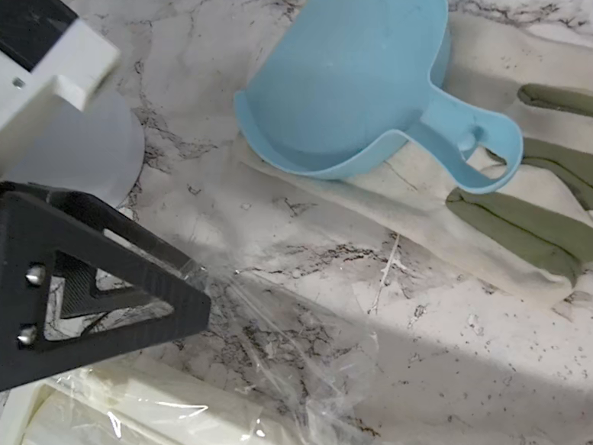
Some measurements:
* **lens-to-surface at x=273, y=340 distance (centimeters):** 31.9
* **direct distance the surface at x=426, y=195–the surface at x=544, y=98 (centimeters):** 8.0
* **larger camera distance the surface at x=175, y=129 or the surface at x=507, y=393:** surface at x=175, y=129
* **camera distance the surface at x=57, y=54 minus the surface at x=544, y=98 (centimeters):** -4.1
